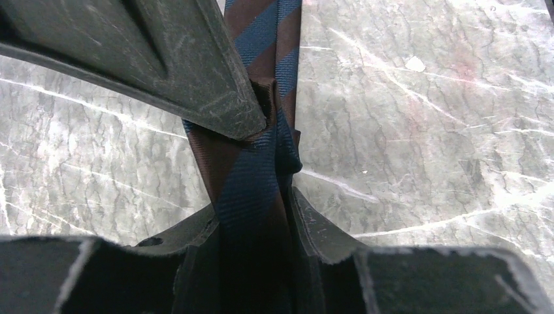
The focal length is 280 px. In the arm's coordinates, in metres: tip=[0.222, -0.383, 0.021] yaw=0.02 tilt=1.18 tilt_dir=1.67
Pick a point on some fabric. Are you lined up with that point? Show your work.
Fabric: at (249, 167)
Where the gripper would land, going straight down: (264, 191)
Offset right in the picture ≈ 0.005 m, after correcting for the viewing angle (in raw pixels, the point is left of the landing spot)
Offset up in the picture ≈ 0.001 m
Picture right, in the arm's axes = (cos(yaw), sin(yaw)) = (cos(0.02), sin(0.02)) = (1.000, 0.020)
Picture up, in the arm's axes = (-sin(yaw), cos(yaw)) = (-0.020, 1.000)
Move = offset right * picture right + offset up * picture up = 0.005 * (1.000, 0.020) + 0.001 * (-0.020, 1.000) = (0.005, 0.001) m
New position = tip + move = (0.222, -0.383) + (0.005, 0.001) = (0.227, -0.382) m
Distance to move = sqrt(0.005^2 + 0.001^2) = 0.005 m
Lined up (within 0.02 m)? 0.005 < 0.02, so yes
